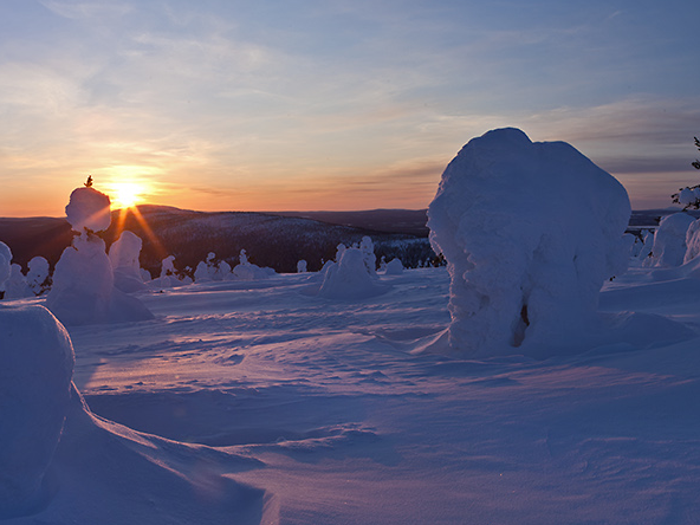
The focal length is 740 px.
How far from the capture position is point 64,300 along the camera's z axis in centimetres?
2499

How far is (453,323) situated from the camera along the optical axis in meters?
15.1

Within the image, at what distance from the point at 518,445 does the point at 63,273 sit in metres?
20.5

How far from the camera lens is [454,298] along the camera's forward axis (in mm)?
14948

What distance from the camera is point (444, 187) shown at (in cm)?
1502

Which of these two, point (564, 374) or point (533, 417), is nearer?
point (533, 417)

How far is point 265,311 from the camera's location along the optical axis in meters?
27.2

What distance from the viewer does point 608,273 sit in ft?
49.5

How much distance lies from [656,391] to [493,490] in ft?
14.3

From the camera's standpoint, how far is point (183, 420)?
32.6 ft

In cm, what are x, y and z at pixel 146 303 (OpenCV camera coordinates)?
(-752, 172, 3184)

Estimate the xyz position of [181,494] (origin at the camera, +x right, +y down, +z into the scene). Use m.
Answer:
(-1.13, 1.68, 5.61)

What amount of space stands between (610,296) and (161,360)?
46.4 feet

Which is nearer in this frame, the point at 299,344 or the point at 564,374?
the point at 564,374

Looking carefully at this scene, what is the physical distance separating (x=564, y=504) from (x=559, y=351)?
8929 mm

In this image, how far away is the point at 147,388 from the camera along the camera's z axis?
11677mm

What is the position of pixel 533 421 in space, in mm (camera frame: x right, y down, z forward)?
(2191, 1879, 8339)

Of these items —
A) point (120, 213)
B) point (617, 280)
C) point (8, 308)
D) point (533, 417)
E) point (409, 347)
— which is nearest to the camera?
point (8, 308)

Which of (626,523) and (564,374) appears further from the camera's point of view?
(564,374)

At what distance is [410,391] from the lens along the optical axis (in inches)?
439

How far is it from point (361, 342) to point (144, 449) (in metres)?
10.7

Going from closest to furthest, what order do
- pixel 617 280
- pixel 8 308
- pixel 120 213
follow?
pixel 8 308
pixel 617 280
pixel 120 213

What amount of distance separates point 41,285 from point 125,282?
24.3 metres
